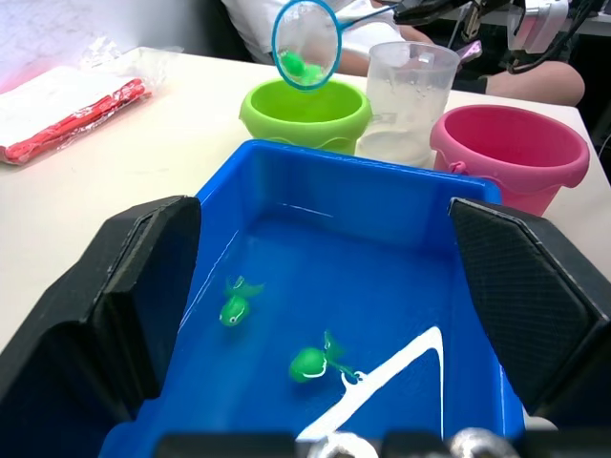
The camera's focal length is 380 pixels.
**Would the surface at [71, 120] be more than 30 centimetres from the camera in this shot?**
yes

**If I'm looking through this camera, how far away is the surface at [389, 75]?**
about 37 centimetres

**What's the depth of the surface at [505, 323] in this frame?**
about 7 centimetres

**Do you think the surface at [383, 102] or the surface at [371, 303] is closer to the camera?**
the surface at [371, 303]

**The surface at [103, 234]: less than 5 centimetres from camera?**
no

**Based on this photo, what's the distance between the surface at [103, 234] and the surface at [389, 75]?**
about 36 centimetres

**Please determine how far apart the surface at [71, 120] and the surface at [505, 323] are.**
about 55 centimetres

